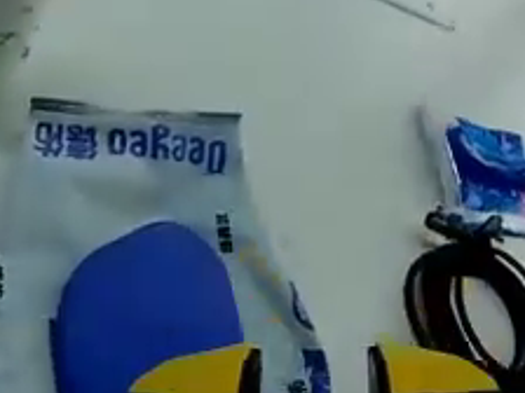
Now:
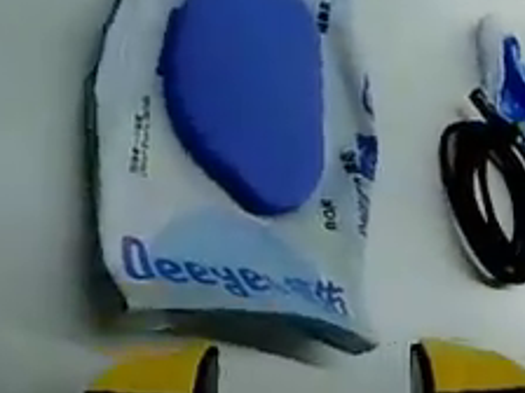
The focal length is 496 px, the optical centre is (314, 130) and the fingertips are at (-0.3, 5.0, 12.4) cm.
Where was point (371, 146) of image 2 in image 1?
[319, 362]
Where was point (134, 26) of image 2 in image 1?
[15, 368]
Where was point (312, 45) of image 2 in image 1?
[219, 278]
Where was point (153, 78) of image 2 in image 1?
out of view
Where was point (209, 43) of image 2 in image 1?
[99, 349]
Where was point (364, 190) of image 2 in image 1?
out of view
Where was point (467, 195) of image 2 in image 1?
[450, 335]
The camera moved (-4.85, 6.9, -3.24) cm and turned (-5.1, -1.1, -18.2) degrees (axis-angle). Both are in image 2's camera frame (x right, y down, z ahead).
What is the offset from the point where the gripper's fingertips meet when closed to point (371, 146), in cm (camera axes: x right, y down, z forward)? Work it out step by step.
Match in image 1: (319, 362)
Lens distortion: too large to triangulate
Estimated depth ≈ 23.3 cm
Right of the camera = (x − centre x) × depth ÷ focal length = (371 − 314) × 23.3 ÷ 496 = 2.7 cm
Down from the camera = (y − centre y) × depth ÷ focal length = (146 − 130) × 23.3 ÷ 496 = 0.8 cm
From the fingertips = (right, down, depth) − fingertips = (2.7, 0.8, 23.3) − (-0.3, 5.0, 12.4) = (3.0, -4.2, 10.9) cm
Is that point where the fingertips would close? no
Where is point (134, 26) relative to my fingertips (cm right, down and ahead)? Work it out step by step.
Match in image 1: (15, 368)
Lens distortion: too large to triangulate
Estimated depth ≈ 17.0 cm
Right of the camera ≈ -6.6 cm
Down from the camera ≈ -3.8 cm
From the fingertips = (right, down, depth) − fingertips = (-6.6, -3.8, 17.0) − (-0.3, 5.0, 12.4) = (-6.3, -8.8, 4.6) cm
Is that point where the fingertips would close? no
